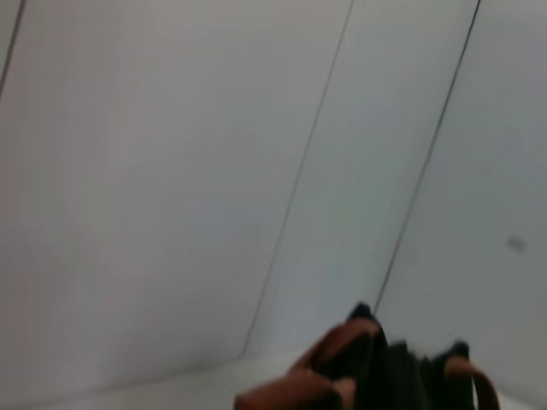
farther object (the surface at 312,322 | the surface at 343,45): the surface at 312,322
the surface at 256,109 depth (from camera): 22 inches
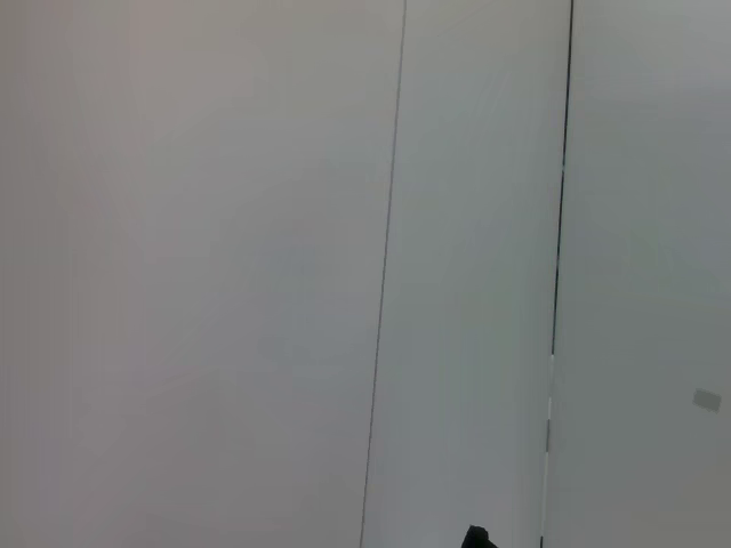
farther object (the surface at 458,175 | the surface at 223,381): the surface at 458,175
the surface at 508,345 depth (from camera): 34 inches
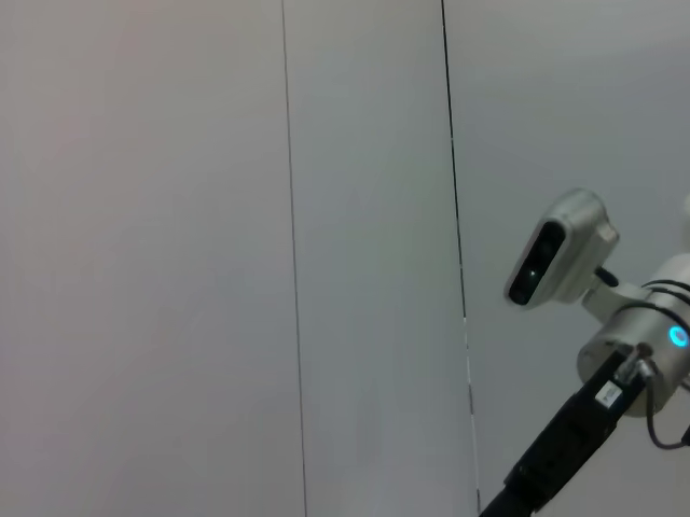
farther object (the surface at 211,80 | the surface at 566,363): the surface at 566,363
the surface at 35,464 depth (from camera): 16 inches
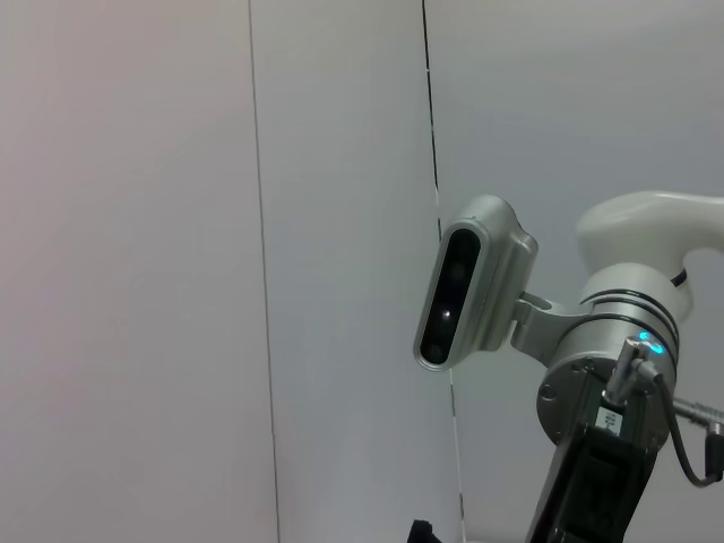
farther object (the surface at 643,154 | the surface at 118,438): the surface at 643,154
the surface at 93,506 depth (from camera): 18 inches
